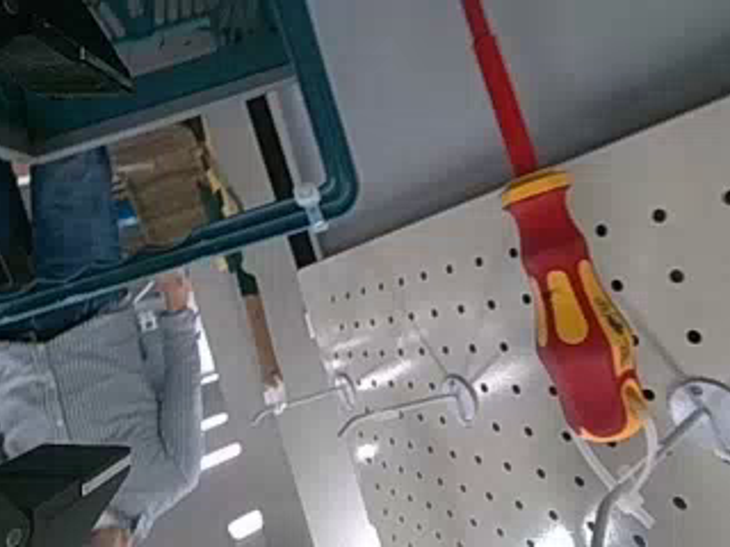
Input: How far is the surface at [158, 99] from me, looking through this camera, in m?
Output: 0.322 m
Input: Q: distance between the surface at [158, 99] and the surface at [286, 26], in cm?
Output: 19.5 cm
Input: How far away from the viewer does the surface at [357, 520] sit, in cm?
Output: 226.2 cm
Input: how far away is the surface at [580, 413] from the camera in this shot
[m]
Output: 0.172 m
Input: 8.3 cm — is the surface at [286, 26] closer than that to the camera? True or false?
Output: False
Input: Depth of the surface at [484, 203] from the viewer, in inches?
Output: 12.1 in
